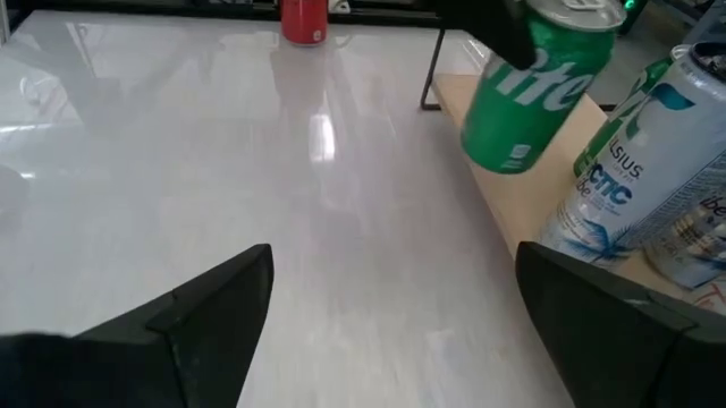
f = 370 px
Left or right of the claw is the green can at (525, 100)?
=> Right, that's it.
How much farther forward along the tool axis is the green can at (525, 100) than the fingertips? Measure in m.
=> Around 0.140 meters forward.
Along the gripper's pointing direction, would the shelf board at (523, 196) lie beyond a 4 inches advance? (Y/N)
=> Y.
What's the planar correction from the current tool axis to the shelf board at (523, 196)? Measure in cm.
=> Shift 13.2 centimeters right and 5.3 centimeters down.
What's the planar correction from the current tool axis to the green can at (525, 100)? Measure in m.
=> It's 0.092 meters right and 0.035 meters up in the gripper's frame.
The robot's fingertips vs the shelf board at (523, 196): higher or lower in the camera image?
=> In the camera image, the robot's fingertips appear lower than the shelf board at (523, 196).
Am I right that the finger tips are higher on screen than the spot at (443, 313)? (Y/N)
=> Y.
